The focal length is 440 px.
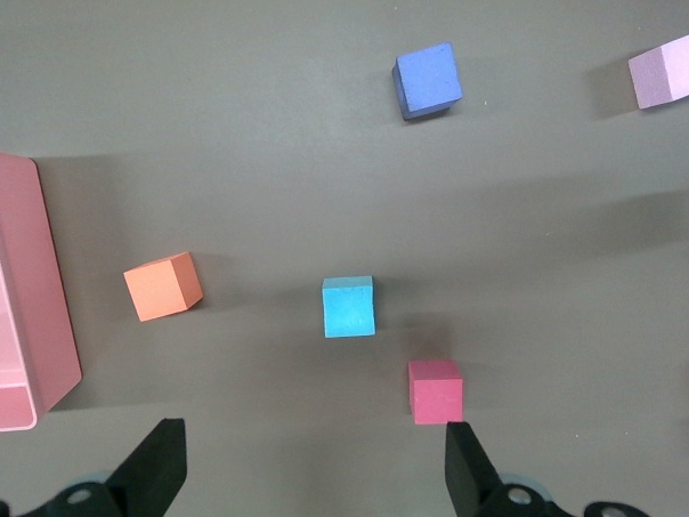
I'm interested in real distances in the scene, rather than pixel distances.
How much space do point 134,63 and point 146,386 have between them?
16.36 inches

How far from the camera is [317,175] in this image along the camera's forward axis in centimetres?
54.7

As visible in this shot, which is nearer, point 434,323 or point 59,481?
point 434,323

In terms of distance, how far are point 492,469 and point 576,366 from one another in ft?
1.79

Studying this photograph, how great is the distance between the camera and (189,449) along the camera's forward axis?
2.019 feet

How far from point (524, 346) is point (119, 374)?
54.7 cm

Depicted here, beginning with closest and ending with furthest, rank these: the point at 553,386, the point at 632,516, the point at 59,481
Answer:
1. the point at 632,516
2. the point at 553,386
3. the point at 59,481

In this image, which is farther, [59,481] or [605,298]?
[59,481]

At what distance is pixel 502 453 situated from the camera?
1.986 ft

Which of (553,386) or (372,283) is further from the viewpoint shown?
(553,386)

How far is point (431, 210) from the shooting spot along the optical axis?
0.55 meters

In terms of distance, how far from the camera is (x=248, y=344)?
1.925 feet

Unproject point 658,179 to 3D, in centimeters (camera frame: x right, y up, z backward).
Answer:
(38.6, 9.7, -53.9)

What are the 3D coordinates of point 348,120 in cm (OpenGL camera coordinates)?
(0.5, 16.6, -53.6)

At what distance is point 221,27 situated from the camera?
52.1 cm

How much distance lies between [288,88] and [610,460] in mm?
657

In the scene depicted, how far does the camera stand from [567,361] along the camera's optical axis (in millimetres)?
581

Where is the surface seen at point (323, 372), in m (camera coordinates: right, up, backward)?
(-0.028, -0.153, -0.591)

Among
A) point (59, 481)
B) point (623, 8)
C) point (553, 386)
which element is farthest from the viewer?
point (59, 481)

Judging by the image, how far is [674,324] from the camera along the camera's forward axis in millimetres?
569

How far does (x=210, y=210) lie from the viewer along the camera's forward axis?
0.56m

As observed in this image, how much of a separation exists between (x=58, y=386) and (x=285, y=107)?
0.45 metres

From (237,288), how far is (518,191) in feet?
1.23
